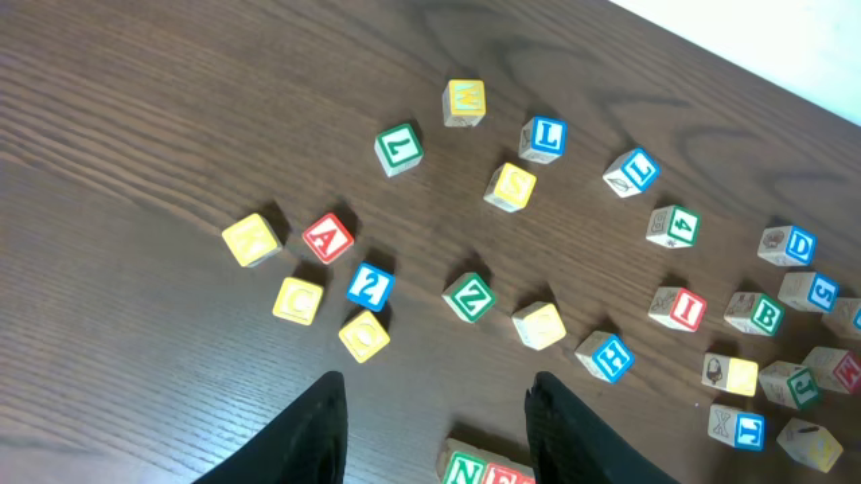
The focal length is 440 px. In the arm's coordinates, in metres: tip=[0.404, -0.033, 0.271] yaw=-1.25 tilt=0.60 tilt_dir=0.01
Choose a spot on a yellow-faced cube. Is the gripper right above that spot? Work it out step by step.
Yellow-faced cube: at (363, 335)
Where the gripper would land: (365, 319)
Offset right in the picture ≈ -0.001 m
Offset up in the picture ≈ -0.011 m
Picture right, in the arm's axes = (cos(yaw), sin(yaw)) = (cos(-1.25), sin(-1.25)) = (0.315, -0.949)
Picture up, in the arm's axes = (-sin(yaw), cos(yaw)) = (0.949, 0.315)
Move = offset right × picture right + offset up × picture up = -0.001 × (0.315, -0.949) + (-0.011) × (0.949, 0.315) = (-0.011, -0.003) m
Goal = tip + move = (0.404, -0.033) + (-0.011, -0.003) = (0.393, -0.036) m
Length of the move = √((-0.011)² + (-0.003)²) = 0.011 m
Lined up (within 0.02 m)? 0.011 < 0.02, so yes
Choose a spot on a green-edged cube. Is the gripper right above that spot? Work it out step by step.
Green-edged cube: at (398, 149)
Where the gripper would land: (365, 319)
Offset right in the picture ≈ 0.024 m
Offset up in the picture ≈ 0.134 m
Picture right, in the arm's axes = (cos(yaw), sin(yaw)) = (cos(-1.25), sin(-1.25)) = (0.315, -0.949)
Picture up, in the arm's axes = (-sin(yaw), cos(yaw)) = (0.949, 0.315)
Move = offset right × picture right + offset up × picture up = 0.024 × (0.315, -0.949) + 0.134 × (0.949, 0.315) = (0.135, 0.019) m
Goal = tip + move = (0.404, -0.033) + (0.135, 0.019) = (0.539, -0.014) m
Length of the move = √(0.135² + 0.019²) = 0.136 m
Lined up (within 0.02 m)? 0.136 ≥ 0.02, so no
